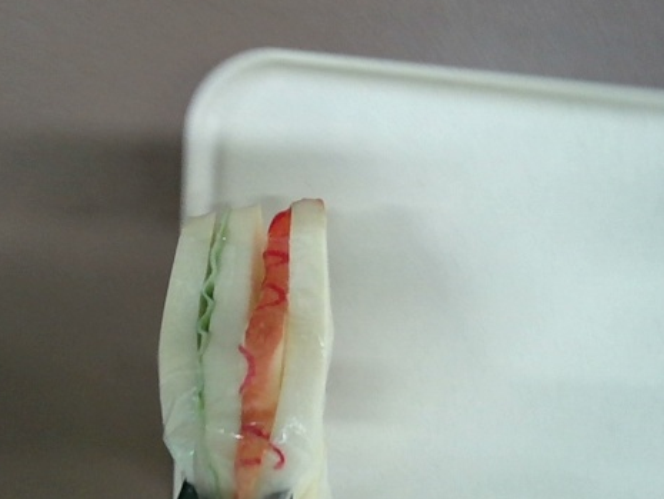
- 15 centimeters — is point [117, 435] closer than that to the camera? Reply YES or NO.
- NO.
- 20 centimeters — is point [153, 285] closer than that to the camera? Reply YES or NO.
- NO.
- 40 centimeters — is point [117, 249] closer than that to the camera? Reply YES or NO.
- YES.
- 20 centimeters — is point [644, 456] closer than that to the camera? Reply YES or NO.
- NO.
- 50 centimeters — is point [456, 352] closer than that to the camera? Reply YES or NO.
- YES.
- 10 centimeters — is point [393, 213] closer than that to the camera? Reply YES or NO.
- NO.
